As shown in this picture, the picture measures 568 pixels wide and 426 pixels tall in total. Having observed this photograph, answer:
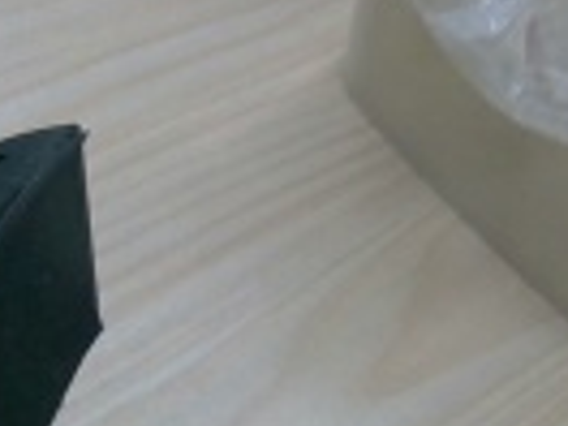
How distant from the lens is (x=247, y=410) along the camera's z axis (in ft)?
0.70

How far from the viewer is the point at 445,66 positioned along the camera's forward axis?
0.775 feet

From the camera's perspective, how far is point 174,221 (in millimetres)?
243

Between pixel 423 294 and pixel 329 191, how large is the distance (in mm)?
39

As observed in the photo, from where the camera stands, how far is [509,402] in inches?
8.91

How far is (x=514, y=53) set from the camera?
0.590ft

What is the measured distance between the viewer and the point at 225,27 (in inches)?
11.51

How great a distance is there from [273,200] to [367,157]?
0.03m

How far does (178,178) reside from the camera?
0.826 feet

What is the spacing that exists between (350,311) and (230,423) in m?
0.04

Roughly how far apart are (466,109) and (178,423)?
0.339 ft

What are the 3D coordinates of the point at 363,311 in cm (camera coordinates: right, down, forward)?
(2.0, 2.4, 23.5)

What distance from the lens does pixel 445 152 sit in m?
0.25

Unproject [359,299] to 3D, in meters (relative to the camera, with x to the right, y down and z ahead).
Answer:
(0.019, 0.021, 0.237)

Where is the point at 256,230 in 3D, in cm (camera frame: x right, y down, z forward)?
(-0.7, 0.4, 24.5)

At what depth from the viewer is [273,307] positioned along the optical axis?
0.762 feet
